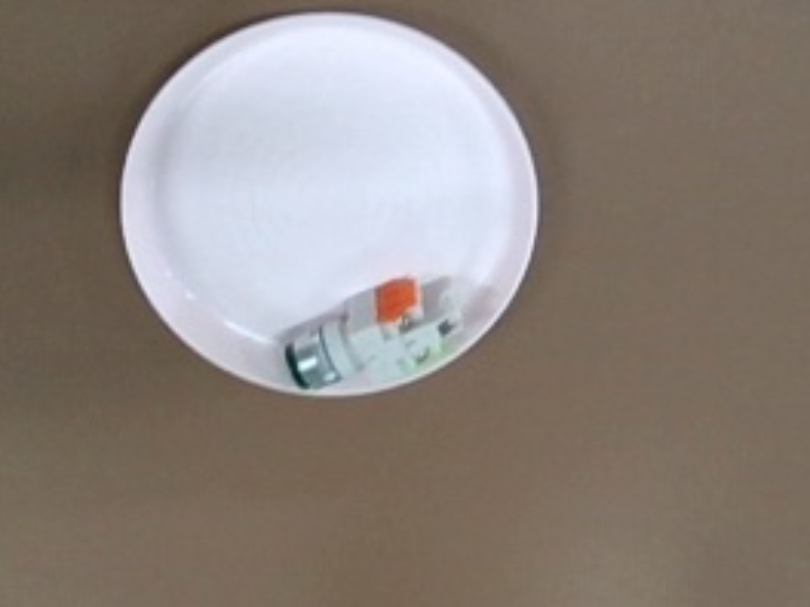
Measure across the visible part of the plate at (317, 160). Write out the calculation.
Actual size ≈ 18.4 cm
Opposite edges: (121, 205), (535, 205)
Apparent size = 535 - 121 = 414 px
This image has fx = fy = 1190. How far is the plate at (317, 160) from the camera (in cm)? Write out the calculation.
Depth = focal length · actual size / apparent size = 1190 · 18.4 / 414 = 52.9 cm
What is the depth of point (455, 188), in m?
0.542
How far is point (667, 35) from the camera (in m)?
0.521
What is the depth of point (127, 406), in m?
0.582
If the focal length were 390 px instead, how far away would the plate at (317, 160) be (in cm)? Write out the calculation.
Depth = focal length · actual size / apparent size = 390 · 18.4 / 414 = 17.3 cm
